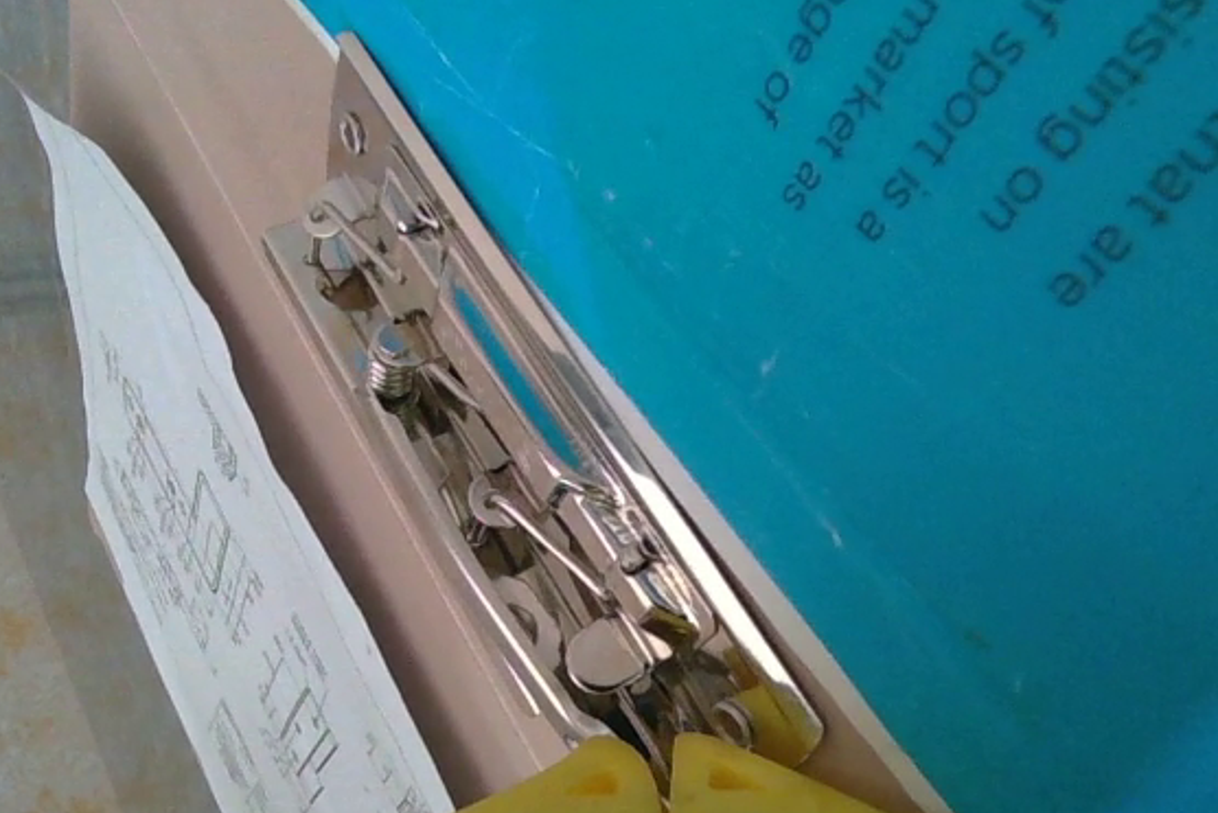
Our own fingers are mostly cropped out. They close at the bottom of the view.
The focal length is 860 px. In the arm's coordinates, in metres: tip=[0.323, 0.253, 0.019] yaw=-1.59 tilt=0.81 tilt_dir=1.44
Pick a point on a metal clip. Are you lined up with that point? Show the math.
Metal clip: pixel (537, 509)
Spot straight below the gripper: (704, 761)
Offset right in the picture ≈ -0.027 m
Offset up in the picture ≈ 0.022 m
Picture right, in the arm's axes = (cos(yaw), sin(yaw)) = (cos(-1.59), sin(-1.59)) = (-0.019, -1.000)
Picture up, in the arm's axes = (-sin(yaw), cos(yaw)) = (1.000, -0.019)
Move = offset right * picture right + offset up * picture up = -0.027 * (-0.019, -1.000) + 0.022 * (1.000, -0.019) = (0.023, 0.027) m
New position = tip + move = (0.323, 0.253) + (0.023, 0.027) = (0.346, 0.280) m
Length of the move = sqrt(0.023^2 + 0.027^2) = 0.035 m
Lined up (within 0.02 m)? 0.035 >= 0.02, so no
